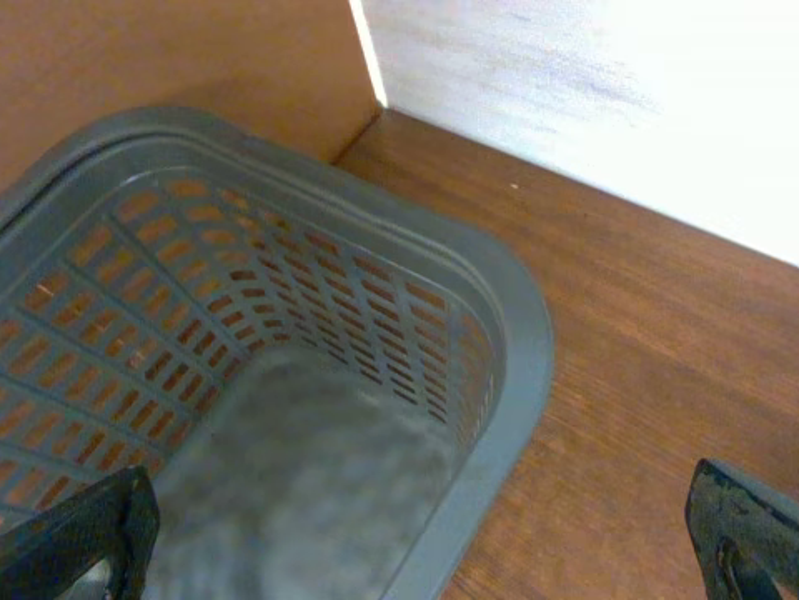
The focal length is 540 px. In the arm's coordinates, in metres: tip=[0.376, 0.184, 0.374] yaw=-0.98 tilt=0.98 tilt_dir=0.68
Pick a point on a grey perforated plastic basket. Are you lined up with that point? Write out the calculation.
Grey perforated plastic basket: at (203, 315)
Spot straight below the gripper: (459, 548)
Error right in the image ≈ -0.217 m
Error up in the image ≈ 0.189 m
Image right, in the arm's axes = (cos(yaw), sin(yaw)) = (cos(-0.98), sin(-0.98)) = (0.557, -0.830)
Image up, in the arm's axes = (-sin(yaw), cos(yaw)) = (0.830, 0.557)
Move = error right * image right + error up * image up = -0.217 * (0.557, -0.830) + 0.189 * (0.830, 0.557) = (0.036, 0.285) m
Goal = tip + move = (0.376, 0.184) + (0.036, 0.285) = (0.412, 0.469) m
Length of the move = sqrt(0.036^2 + 0.285^2) = 0.287 m
Lined up (within 0.02 m)? 0.287 >= 0.02, so no
